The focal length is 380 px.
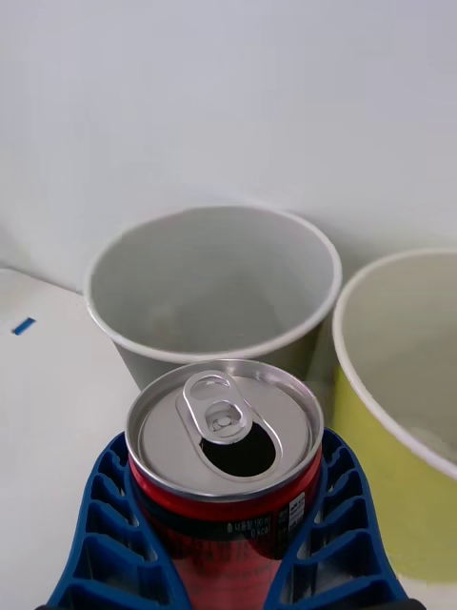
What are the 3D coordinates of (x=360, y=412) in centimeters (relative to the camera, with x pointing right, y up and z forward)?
(8.1, -6.3, 22.4)

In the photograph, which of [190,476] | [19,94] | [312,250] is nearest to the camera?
[190,476]

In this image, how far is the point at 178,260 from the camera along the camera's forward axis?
398 millimetres

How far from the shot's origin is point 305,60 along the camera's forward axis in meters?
0.277

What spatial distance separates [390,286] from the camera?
0.988ft

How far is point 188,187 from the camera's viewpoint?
0.401 metres

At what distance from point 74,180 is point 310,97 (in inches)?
12.66

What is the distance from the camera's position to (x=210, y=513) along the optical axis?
0.295ft

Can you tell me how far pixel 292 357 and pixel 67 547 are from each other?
0.298 meters

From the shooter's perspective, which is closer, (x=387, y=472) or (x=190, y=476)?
(x=190, y=476)

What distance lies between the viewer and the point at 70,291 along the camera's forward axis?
2.157 ft

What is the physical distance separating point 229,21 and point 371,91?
121mm

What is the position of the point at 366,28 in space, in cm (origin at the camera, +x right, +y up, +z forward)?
(9.5, 18.8, 24.8)

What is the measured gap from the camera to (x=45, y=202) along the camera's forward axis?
1.767ft

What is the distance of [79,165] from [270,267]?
10.69 inches

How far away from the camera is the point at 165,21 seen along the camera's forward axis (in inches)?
12.05

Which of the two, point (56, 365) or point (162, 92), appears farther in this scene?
point (56, 365)
